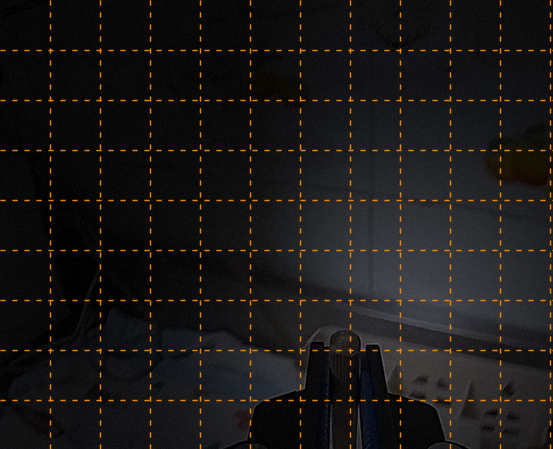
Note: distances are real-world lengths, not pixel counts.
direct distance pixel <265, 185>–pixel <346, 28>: 0.18 meters
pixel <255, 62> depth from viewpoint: 0.46 meters
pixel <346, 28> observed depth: 0.40 meters
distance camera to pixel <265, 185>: 0.51 meters
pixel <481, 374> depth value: 0.35 meters
